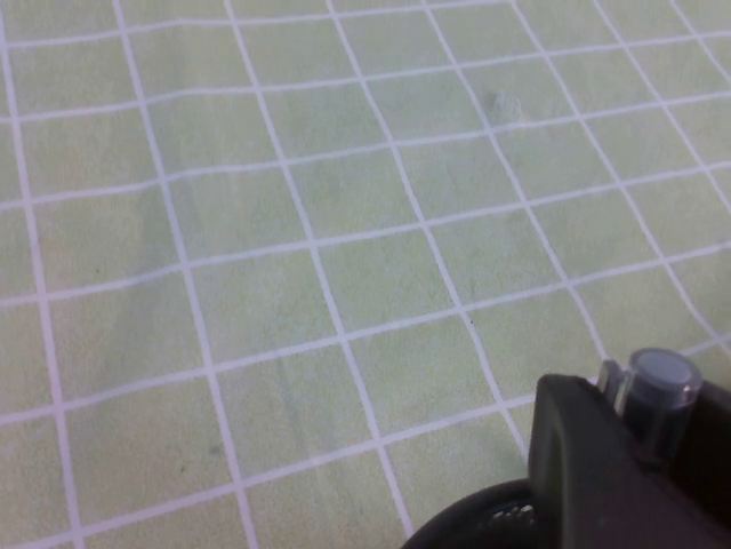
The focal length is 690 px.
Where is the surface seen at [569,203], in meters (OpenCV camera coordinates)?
(0.090, -0.035, 0.297)

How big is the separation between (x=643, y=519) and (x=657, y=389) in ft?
0.113

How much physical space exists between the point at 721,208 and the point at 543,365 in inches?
4.89

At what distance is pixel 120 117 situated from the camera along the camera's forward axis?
0.279 m

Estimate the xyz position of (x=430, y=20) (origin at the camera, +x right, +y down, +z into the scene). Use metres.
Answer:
(0.035, -0.129, 0.339)

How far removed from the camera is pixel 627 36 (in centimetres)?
35.8

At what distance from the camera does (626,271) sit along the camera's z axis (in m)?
0.284

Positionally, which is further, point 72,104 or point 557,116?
point 557,116

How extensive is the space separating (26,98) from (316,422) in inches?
6.81

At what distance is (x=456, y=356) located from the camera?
0.253 m

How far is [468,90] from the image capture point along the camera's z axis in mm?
320

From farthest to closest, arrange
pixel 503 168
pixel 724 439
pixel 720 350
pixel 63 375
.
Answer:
pixel 503 168 → pixel 720 350 → pixel 63 375 → pixel 724 439

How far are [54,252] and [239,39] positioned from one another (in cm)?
13.0

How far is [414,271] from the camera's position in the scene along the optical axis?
267mm

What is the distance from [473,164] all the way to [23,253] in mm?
180

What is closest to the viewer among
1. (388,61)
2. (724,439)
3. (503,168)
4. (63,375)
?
(724,439)

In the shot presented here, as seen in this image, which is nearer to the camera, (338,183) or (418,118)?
(338,183)

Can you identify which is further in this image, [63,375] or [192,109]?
[192,109]

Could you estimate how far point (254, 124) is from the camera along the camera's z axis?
0.289m

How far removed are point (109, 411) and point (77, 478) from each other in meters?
0.022

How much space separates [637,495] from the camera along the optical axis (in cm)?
7.5

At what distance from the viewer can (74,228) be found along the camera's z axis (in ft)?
0.826

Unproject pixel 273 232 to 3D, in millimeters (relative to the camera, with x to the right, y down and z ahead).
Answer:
(-33, -20, 265)
